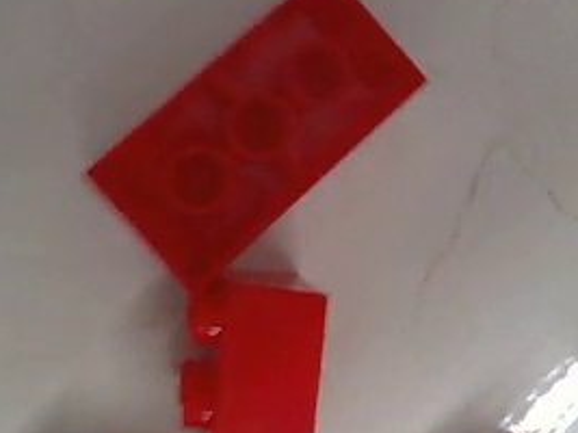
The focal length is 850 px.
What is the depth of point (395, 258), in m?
0.19
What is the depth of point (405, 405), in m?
0.19
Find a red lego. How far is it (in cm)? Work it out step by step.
Pixel: (234, 148)
Edge pixels: (141, 233), (378, 24)
Span in pixels = √((378 − 141)² + (233 − 24)²) = 316 px
Physical span ≈ 6.2 cm
Distance = focal length × physical span ÷ span in pixels = 850 × 6.2 ÷ 316 = 16.7 cm
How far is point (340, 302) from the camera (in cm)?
19.1
